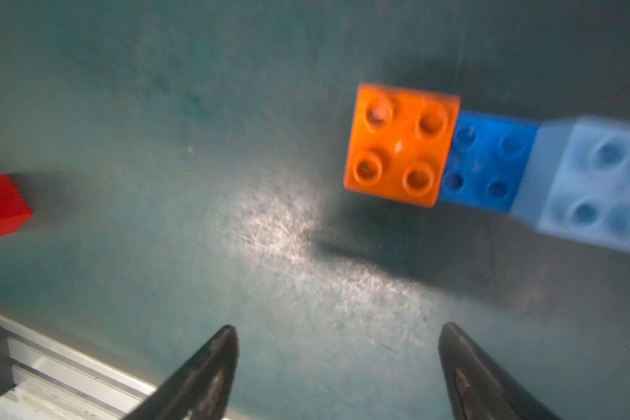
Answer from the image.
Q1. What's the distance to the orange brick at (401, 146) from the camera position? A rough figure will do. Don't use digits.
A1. three inches

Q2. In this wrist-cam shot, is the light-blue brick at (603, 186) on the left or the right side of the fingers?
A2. right

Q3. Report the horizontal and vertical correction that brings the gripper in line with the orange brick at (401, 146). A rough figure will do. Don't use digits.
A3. right by one inch and up by three inches

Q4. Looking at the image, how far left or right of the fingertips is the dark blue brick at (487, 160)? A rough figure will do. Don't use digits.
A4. right by two inches

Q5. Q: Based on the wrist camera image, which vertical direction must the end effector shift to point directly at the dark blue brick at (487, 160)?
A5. up

